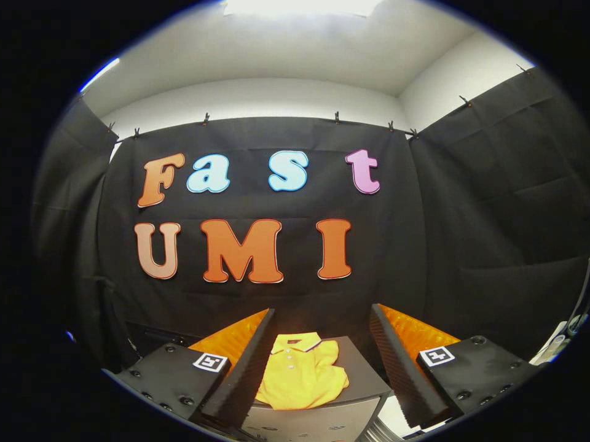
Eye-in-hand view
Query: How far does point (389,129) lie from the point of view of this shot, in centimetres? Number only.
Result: 132.9
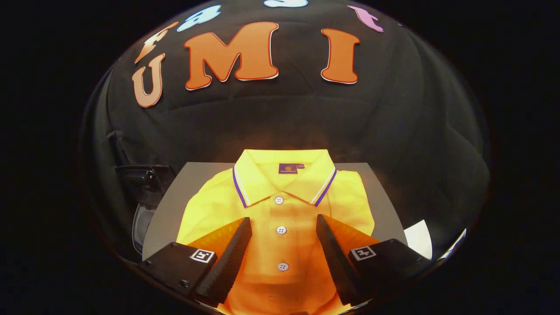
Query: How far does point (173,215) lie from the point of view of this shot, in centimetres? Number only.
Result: 19.6
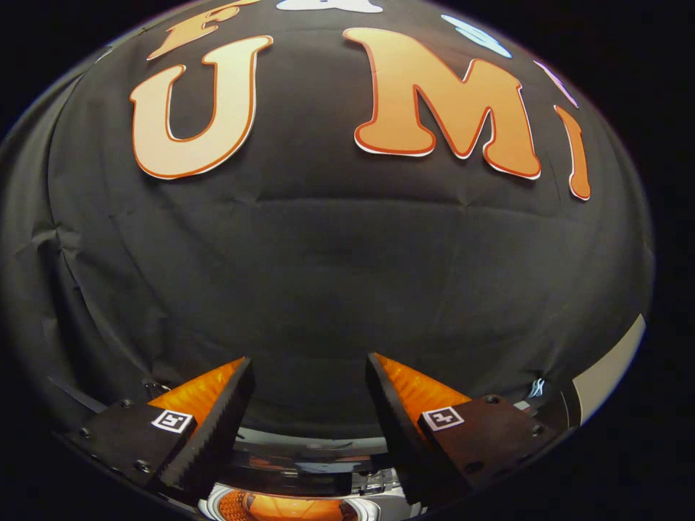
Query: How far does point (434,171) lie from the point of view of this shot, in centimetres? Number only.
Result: 32.6
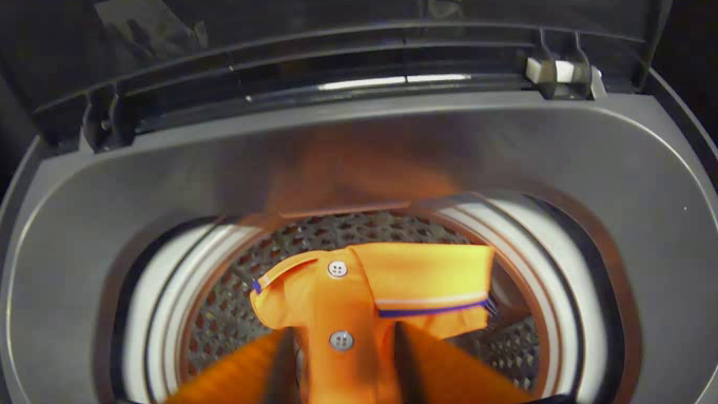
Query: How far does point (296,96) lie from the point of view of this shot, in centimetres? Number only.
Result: 14.4
